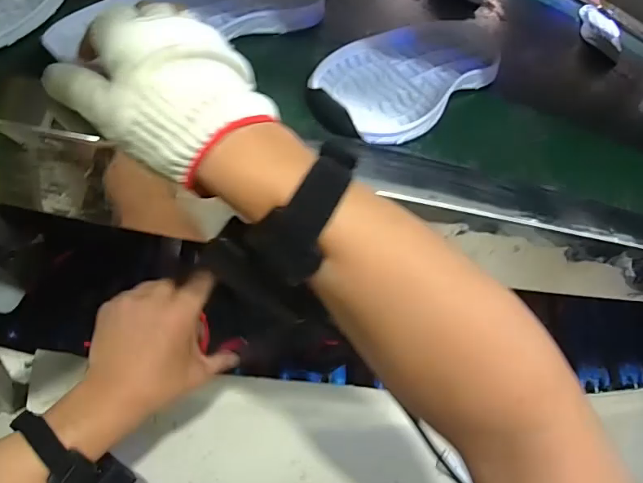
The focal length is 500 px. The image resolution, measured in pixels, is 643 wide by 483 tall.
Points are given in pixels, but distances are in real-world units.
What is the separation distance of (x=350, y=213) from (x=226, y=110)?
80 millimetres

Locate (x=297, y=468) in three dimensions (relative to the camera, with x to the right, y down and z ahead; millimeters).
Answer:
(-19, 252, 516)

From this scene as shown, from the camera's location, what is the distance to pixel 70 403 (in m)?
0.328

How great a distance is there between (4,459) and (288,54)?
38.4cm

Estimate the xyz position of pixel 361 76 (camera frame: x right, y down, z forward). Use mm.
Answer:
(36, -138, 407)

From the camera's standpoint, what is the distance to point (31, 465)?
0.902ft

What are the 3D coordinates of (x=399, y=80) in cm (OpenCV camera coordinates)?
(7.1, -13.8, 42.0)

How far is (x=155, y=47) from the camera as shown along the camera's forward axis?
0.233 meters

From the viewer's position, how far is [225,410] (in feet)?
1.692

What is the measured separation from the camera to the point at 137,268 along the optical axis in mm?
554

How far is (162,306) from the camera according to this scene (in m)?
0.371

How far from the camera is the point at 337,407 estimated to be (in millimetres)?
563

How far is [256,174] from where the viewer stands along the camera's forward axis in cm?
23.3

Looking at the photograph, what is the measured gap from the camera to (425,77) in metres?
0.437
